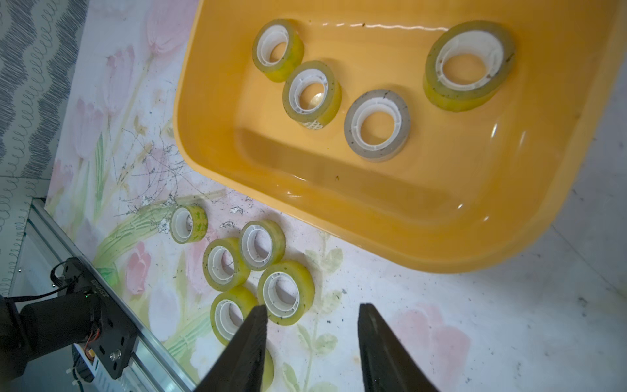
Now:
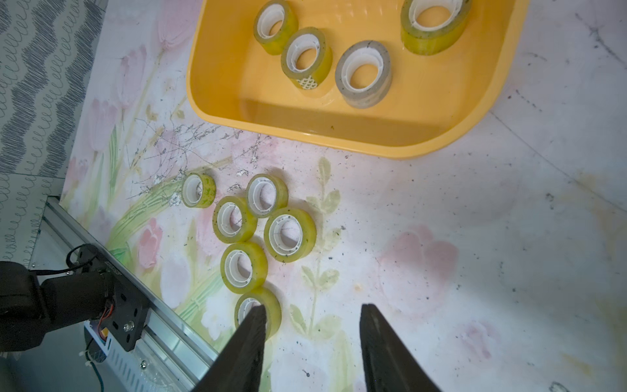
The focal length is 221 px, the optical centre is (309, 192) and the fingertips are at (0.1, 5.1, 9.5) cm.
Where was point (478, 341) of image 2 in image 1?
out of view
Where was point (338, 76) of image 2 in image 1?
[348, 127]
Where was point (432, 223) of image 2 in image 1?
[443, 305]
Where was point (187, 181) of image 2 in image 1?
[176, 213]
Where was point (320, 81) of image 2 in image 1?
[326, 123]
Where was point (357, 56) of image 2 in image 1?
[371, 105]
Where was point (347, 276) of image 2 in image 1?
[346, 344]
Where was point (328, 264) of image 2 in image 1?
[326, 328]
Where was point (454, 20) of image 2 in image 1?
[490, 82]
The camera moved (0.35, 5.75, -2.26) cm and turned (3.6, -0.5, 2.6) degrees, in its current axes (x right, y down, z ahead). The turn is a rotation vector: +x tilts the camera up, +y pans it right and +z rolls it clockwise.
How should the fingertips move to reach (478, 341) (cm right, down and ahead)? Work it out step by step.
Match in image 1: out of view, so can't triangulate
Depth: about 15.5 cm
Right of the camera: about 11.9 cm
Down from the camera: about 9.8 cm
From the fingertips = (right, down, depth) - fingertips = (11.9, 9.8, 15.5) - (0.1, 5.1, 9.5) = (11.8, 4.7, 6.0) cm
Between the fingers? no
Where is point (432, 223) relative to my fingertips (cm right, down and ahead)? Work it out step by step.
Match in image 1: (443, 305)
Lens distortion: small
Corrected for the turn = (443, 305) rotated by (-3.6, 0.5, -2.6) degrees = (456, 317)
Parallax in y = 317 - 223 = 94 px
Pixels from centre = 317 - 192 = 125 px
Depth = (focal length * move down - pixels from centre * move ahead) / parallax = (221 * 5.75 - 125 * (-2.26)) / 94 = (1270.75 - (-282.5)) / 94 = 1553.25 / 94 = 16.5 cm
Right of the camera: about 9.2 cm
Down from the camera: about 2.1 cm
From the fingertips = (right, down, depth) - fingertips = (9.2, 2.1, 16.5) - (0.1, 5.1, 9.5) = (9.1, -3.0, 7.0) cm
Between the fingers? no
